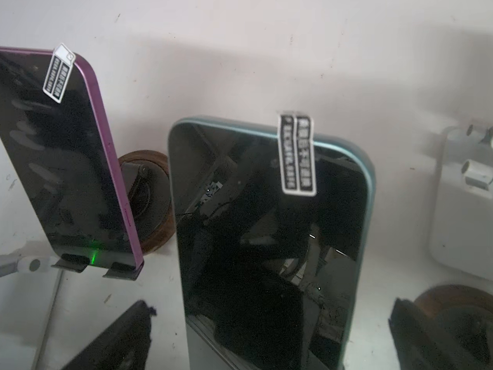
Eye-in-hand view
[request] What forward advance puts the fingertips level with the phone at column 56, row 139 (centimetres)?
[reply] 7.8 centimetres
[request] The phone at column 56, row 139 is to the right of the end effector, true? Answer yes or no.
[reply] no
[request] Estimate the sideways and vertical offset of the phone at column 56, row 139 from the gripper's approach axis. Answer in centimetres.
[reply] left 12.7 centimetres and up 3.2 centimetres
